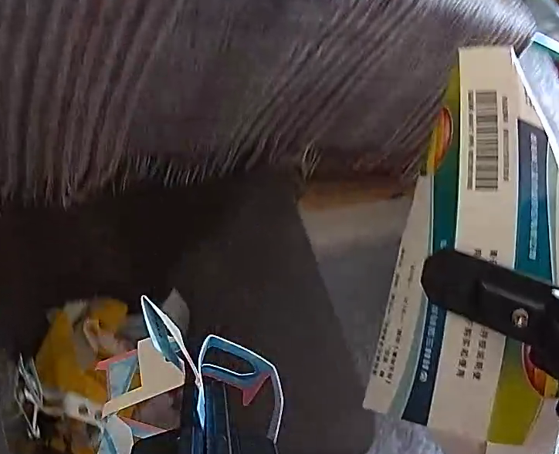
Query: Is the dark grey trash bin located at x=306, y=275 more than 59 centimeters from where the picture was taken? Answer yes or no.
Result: No
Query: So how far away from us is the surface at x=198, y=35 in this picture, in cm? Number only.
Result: 16.9
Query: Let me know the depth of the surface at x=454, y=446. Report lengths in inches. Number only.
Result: 5.4
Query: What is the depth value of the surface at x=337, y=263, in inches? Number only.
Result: 23.0
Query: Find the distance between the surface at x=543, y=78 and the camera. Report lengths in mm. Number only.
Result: 384
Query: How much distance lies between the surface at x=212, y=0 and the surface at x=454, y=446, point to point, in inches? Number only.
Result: 6.8
